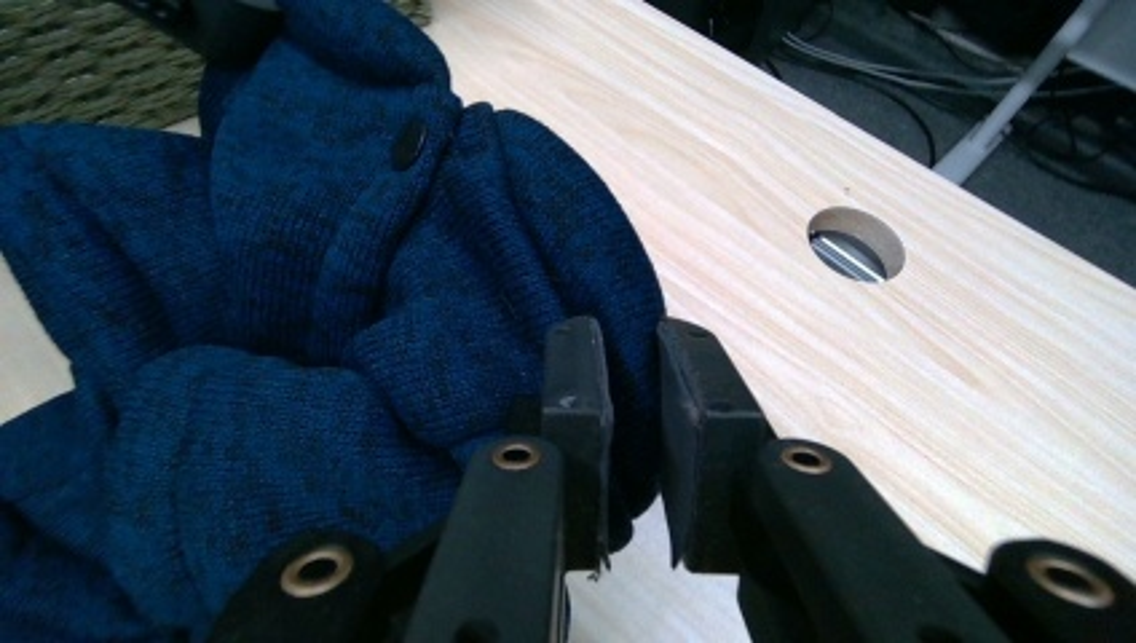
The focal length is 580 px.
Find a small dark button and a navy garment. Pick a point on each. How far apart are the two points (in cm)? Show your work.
Small dark button: pixel (411, 137), depth ≈ 10.8 cm
Navy garment: pixel (301, 274), depth ≈ 11.1 cm
Difference in the image plane ≈ 3.3 cm
Depth difference = 11.1 - 10.8 = 0.3 cm
Total distance = √(difference in the image plane² + depth difference²) = √(3.3² + 0.3²) = 3.3 cm
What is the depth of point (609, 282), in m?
0.100
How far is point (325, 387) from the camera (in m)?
0.096
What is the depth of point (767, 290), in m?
0.273
